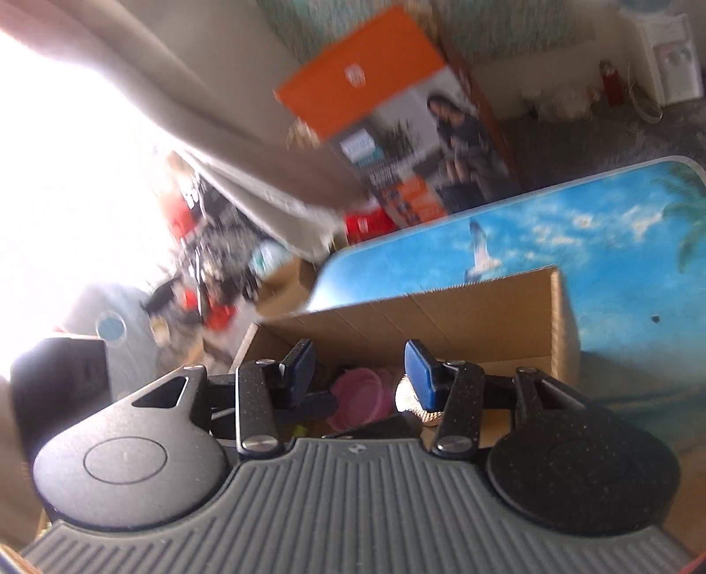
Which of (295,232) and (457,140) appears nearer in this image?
(457,140)

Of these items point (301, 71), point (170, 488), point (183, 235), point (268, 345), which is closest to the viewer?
point (170, 488)

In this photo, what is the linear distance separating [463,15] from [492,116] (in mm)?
486

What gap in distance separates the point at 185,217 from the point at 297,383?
6.639 feet

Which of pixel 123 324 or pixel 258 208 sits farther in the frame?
pixel 123 324

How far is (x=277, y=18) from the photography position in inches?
49.22

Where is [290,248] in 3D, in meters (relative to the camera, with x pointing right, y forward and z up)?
(-0.322, 1.561, 0.113)

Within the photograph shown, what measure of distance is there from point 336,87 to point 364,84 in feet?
0.26

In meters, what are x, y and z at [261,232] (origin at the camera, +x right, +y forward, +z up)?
(-0.534, 1.775, 0.221)

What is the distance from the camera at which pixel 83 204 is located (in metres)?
1.69

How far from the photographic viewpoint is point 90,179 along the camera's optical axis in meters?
1.71

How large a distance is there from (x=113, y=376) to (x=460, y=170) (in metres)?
2.38

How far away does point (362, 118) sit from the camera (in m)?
0.87

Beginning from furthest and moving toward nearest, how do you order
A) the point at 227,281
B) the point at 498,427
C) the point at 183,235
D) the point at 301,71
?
the point at 227,281 → the point at 183,235 → the point at 301,71 → the point at 498,427

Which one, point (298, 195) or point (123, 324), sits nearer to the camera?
point (298, 195)

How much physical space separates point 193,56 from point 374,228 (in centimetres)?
106.4

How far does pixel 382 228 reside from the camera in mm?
1345

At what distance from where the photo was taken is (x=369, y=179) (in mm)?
1054

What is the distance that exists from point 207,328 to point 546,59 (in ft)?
8.04

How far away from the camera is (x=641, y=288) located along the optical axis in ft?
0.69

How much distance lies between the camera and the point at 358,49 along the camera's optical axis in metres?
0.70

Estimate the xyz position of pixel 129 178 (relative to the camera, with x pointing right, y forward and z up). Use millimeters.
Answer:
(-1660, 1912, 679)

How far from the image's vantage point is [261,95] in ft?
4.06
